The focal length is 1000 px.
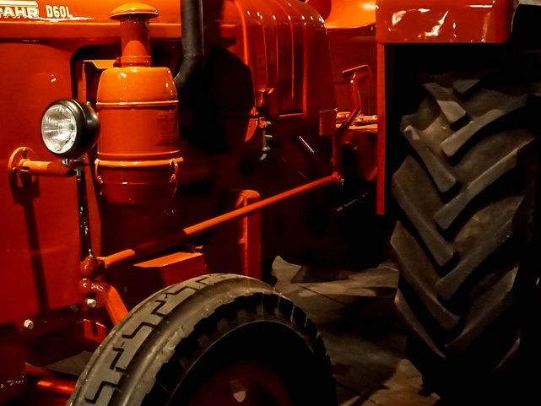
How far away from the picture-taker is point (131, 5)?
2140 mm

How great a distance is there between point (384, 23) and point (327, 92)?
27cm

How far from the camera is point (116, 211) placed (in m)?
2.30

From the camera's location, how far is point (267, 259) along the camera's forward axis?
3306 mm

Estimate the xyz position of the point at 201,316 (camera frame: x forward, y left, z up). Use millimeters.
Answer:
(1845, 128, -209)

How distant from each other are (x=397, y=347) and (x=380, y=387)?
1.70 ft

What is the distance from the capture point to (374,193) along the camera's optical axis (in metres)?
3.83

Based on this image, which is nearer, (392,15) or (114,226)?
(114,226)

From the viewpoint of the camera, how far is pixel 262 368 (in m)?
2.04

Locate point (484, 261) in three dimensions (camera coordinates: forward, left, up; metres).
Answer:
(2.83, -0.57, -0.16)

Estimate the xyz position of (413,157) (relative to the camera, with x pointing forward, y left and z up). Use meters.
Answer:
(3.02, -0.41, 0.13)

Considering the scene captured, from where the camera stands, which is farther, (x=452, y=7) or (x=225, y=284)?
(x=452, y=7)

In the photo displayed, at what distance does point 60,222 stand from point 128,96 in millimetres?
310

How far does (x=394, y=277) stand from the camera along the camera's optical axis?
208 inches

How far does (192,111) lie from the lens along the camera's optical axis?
264 centimetres

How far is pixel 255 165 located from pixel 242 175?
7 cm

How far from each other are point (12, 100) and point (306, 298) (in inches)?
119

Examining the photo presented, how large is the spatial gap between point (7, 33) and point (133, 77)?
0.27 meters

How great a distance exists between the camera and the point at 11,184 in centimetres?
197

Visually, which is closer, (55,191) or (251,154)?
(55,191)

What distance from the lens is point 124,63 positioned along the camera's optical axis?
2082 millimetres
